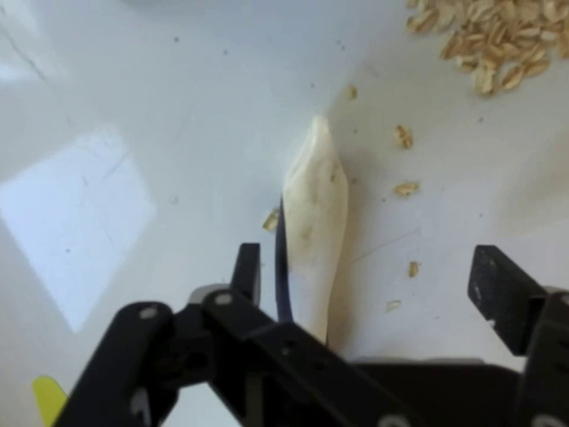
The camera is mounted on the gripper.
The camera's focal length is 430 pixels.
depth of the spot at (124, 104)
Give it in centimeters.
16.1
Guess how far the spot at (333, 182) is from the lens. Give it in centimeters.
15.0
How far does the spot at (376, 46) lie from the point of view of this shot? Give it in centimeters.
15.2
